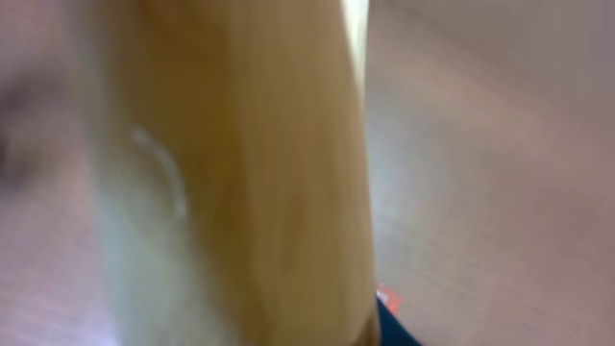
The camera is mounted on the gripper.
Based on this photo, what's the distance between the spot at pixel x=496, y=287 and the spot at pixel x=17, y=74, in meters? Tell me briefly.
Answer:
Around 0.681 m, point to point.
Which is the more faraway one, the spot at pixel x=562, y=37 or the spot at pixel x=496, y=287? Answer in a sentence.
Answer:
I think the spot at pixel x=496, y=287.
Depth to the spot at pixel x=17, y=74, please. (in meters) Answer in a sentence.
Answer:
I'd say 0.406 m.
